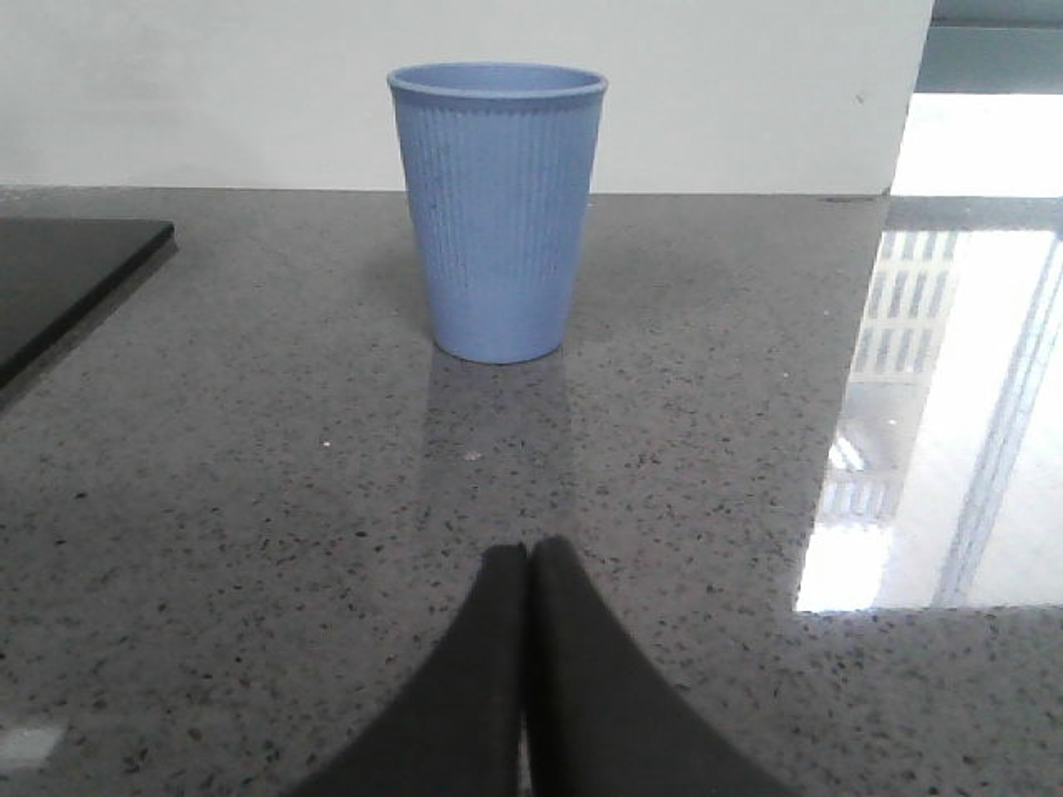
- Where along the depth axis is the pale blue ribbed cup at (x=494, y=208), counting from the camera (millimetres)? A rough figure will do. Spell it out.
- Two hundred ninety-one millimetres
- Measure the width of the pale blue ribbed cup at (x=494, y=208) from the image. Report lengths in millimetres. A rough figure will do. Spell it out.
- Sixty-six millimetres
- Roughly how long would you say the pale blue ribbed cup at (x=494, y=208) is (millimetres)? A rough figure will do. Spell it out.
- One hundred twenty-four millimetres
